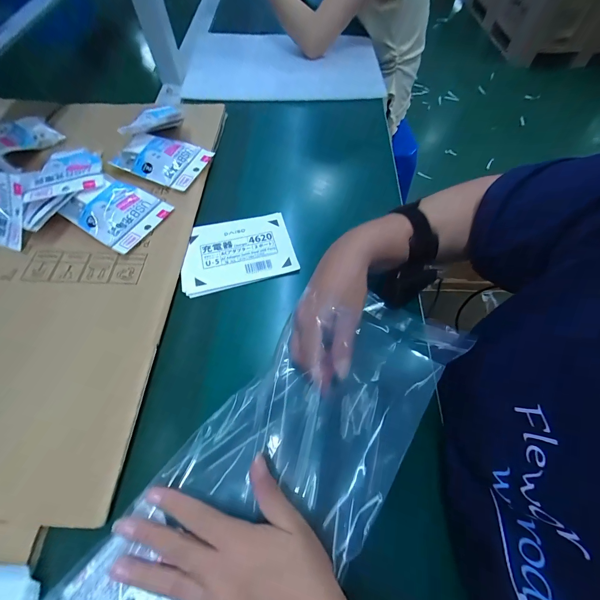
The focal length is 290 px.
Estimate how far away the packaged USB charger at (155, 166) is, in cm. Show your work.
Endpoints: (109, 163), (214, 153)
Physical size ≈ 16.4 cm
Apparent size = √((214 − 109)² + (163 − 153)²) = 105 px
Depth = focal length × physical size / apparent size = 290 × 16.4 / 105 = 45.3 cm
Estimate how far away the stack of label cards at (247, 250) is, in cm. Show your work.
Endpoints: (180, 274), (292, 244)
Physical size ≈ 16.2 cm
Apparent size = √((292 − 180)² + (274 − 244)²) = 116 px
Depth = focal length × physical size / apparent size = 290 × 16.2 / 116 = 40.5 cm
